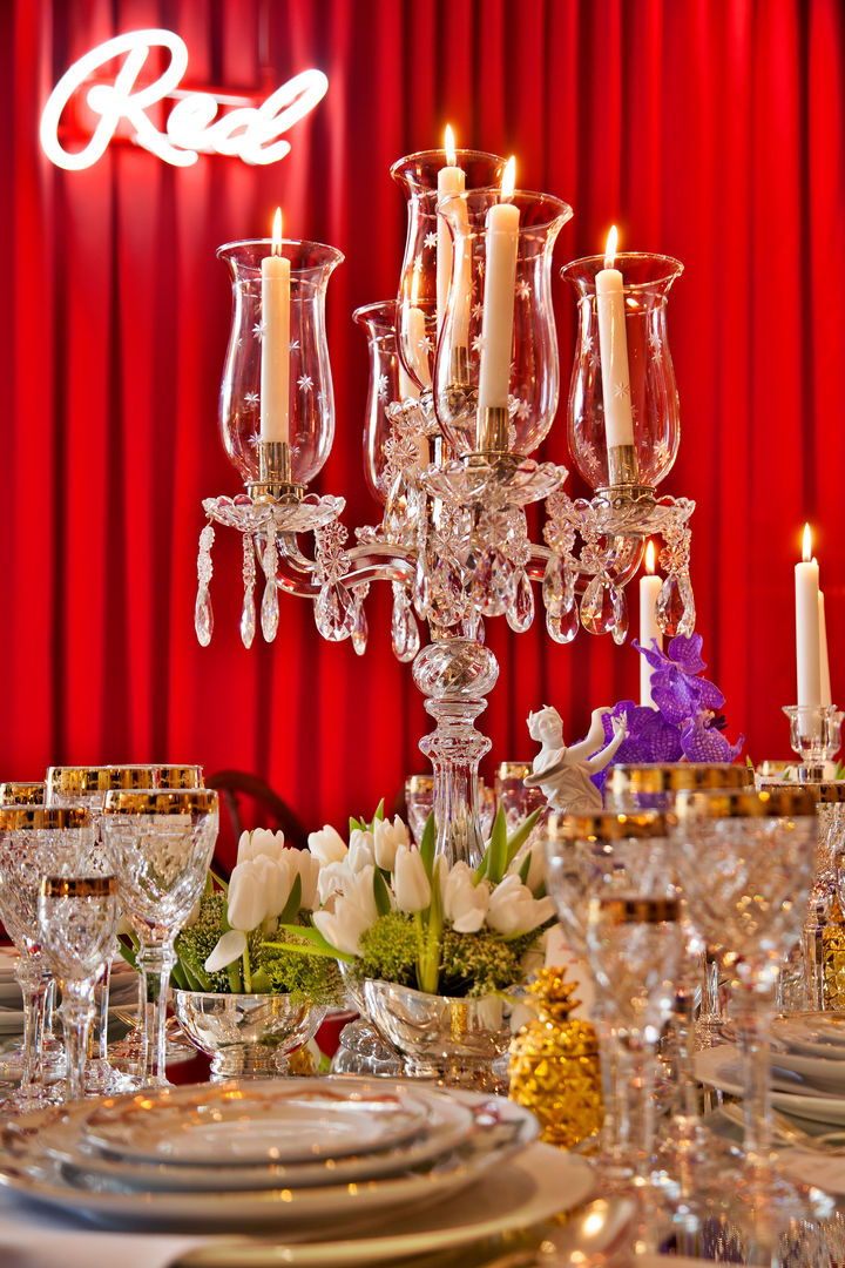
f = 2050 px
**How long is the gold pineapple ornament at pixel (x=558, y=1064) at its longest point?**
~0.11 m

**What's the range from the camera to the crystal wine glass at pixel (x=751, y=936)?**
~1.14 m

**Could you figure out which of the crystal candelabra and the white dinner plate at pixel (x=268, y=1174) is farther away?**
The crystal candelabra

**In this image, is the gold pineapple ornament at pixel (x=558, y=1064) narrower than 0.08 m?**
Yes

